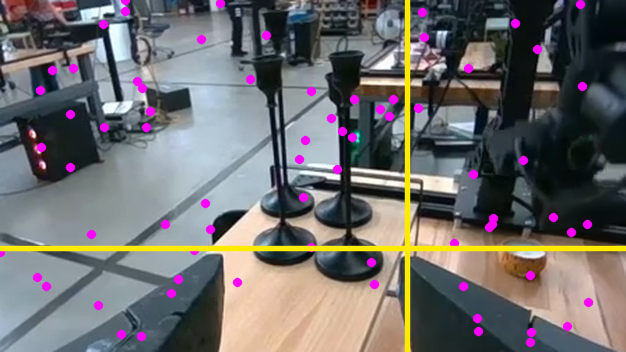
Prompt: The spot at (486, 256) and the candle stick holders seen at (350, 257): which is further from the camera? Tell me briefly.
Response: The more distant is the spot at (486, 256).

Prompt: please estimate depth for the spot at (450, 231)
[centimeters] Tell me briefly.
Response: The spot at (450, 231) sits about 81 cm away.

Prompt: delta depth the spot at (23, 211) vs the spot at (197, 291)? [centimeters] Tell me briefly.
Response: Around 272 cm deeper.

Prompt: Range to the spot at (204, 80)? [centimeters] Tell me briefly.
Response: Somewhere near 558 cm.

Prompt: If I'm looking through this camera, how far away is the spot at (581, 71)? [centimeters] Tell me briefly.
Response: Roughly 46 cm from the viewpoint.

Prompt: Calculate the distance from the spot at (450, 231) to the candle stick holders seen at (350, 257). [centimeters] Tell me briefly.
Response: Close to 41 cm.

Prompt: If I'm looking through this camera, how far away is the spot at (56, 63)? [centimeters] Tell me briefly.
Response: Around 361 cm.

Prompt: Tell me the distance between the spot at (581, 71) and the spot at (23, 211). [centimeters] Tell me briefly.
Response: About 320 cm, straight-line.

